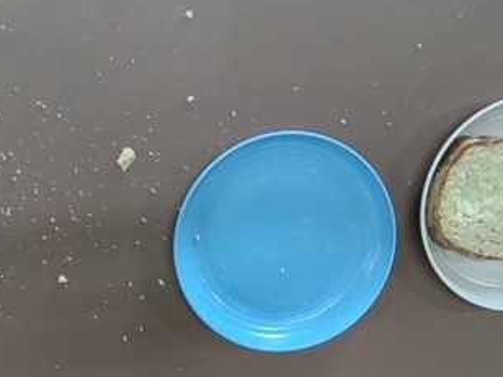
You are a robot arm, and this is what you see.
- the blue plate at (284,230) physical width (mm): 198
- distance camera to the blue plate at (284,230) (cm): 57
